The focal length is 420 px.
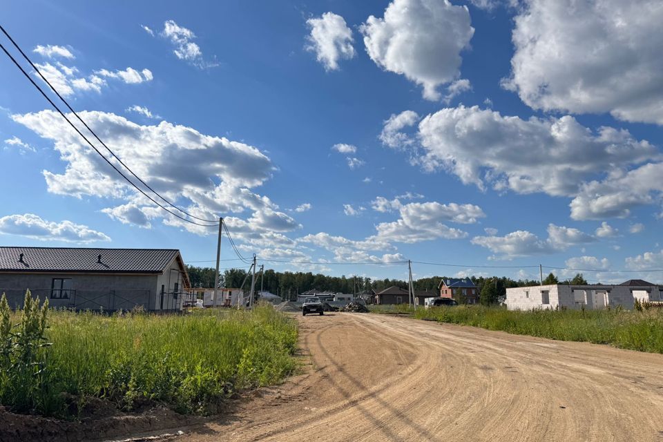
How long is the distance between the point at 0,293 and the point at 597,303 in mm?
49885

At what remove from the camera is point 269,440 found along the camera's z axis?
16.7 ft

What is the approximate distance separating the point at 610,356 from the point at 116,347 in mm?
12578

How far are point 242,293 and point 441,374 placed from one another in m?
57.6

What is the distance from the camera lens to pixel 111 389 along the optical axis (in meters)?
5.92

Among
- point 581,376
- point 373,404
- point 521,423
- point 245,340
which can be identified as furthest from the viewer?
point 245,340

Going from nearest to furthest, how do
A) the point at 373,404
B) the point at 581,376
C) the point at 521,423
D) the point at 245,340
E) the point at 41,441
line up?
the point at 41,441 < the point at 521,423 < the point at 373,404 < the point at 581,376 < the point at 245,340

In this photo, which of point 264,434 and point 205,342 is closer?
point 264,434

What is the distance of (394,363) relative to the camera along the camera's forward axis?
10.6m

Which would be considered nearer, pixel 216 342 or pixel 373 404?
pixel 373 404

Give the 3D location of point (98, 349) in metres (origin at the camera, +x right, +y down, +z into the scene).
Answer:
(-3.75, 2.06, 6.80)

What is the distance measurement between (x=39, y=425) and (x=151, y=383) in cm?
161

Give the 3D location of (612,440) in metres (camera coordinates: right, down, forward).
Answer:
(3.29, 2.57, 4.94)

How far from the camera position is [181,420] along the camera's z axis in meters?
5.80

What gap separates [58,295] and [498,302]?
5622cm

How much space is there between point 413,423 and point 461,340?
11.5 meters

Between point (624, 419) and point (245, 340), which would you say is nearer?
point (624, 419)

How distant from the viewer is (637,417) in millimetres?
5832

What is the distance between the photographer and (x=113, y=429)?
17.1 ft

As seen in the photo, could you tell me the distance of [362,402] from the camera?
6.80 m

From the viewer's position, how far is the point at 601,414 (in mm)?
5965

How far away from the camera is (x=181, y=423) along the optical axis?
5.75 metres

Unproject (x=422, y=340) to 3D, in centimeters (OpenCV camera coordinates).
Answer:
(343, 453, 1600)
